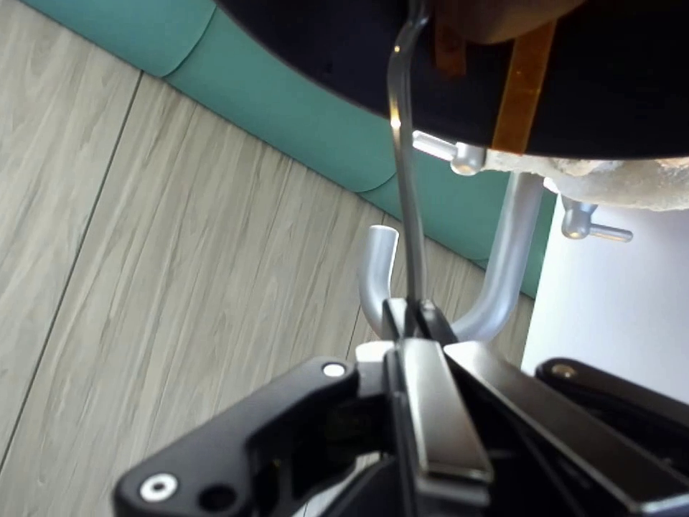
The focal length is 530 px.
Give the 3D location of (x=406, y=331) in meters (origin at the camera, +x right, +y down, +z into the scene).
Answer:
(0.017, 0.020, 0.146)

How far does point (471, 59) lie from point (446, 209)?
1.675 m

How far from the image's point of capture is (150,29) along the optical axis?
3.963 ft

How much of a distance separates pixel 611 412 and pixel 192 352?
1.432m

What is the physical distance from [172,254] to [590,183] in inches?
50.28

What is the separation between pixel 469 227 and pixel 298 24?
5.874 ft

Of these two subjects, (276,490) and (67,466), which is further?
(67,466)

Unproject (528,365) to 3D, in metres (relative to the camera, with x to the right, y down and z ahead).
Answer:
(0.137, 0.080, 0.402)

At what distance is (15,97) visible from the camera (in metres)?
1.121

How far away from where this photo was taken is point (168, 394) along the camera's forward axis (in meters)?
1.402

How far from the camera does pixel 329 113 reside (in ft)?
4.899

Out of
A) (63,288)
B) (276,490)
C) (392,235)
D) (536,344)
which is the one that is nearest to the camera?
(276,490)

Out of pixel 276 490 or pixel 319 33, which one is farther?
pixel 319 33

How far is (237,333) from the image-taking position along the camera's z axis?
1.541m

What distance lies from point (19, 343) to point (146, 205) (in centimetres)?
43.5

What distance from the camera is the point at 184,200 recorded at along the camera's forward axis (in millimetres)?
1401

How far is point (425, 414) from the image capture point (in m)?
0.094

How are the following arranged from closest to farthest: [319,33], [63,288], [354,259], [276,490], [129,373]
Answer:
[276,490] → [319,33] → [63,288] → [129,373] → [354,259]

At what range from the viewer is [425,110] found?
0.596ft

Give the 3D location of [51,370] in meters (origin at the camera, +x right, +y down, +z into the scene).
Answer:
(-0.687, 0.263, 1.198)

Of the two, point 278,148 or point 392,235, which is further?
point 278,148

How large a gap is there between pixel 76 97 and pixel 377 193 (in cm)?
93.7

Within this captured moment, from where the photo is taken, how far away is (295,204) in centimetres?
165.5
